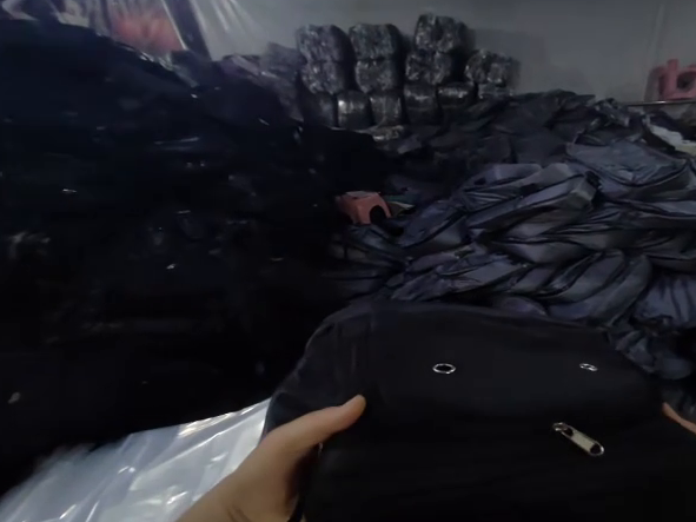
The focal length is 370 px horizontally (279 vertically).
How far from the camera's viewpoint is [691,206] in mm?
964

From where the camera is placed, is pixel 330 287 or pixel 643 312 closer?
pixel 643 312

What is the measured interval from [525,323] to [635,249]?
1.11 meters

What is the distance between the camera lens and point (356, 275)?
169.0 cm

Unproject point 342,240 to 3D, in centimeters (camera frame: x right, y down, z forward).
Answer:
(-1.5, -12.7, 192.2)

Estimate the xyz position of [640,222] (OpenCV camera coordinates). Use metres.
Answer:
(0.915, -0.175, 0.996)

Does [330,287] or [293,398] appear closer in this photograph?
[293,398]

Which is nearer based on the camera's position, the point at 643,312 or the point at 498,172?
the point at 643,312

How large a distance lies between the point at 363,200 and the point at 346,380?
2.40 m

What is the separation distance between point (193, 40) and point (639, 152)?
16.510 ft

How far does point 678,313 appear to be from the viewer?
2.898ft

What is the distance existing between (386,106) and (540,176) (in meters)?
3.48

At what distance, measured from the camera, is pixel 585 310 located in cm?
98.5

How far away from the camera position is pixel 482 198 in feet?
4.58

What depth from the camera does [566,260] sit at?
3.760ft

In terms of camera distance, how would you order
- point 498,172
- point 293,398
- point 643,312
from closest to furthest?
point 293,398 < point 643,312 < point 498,172

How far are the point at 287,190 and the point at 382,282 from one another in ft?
2.02

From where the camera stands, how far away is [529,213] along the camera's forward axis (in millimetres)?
1212

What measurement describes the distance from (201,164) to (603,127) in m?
2.73

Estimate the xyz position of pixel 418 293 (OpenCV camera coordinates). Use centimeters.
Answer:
(27.2, 16.7, 145.1)

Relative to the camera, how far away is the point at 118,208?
4.888ft

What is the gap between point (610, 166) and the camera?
116.2 centimetres

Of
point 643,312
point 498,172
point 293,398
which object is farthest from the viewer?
point 498,172
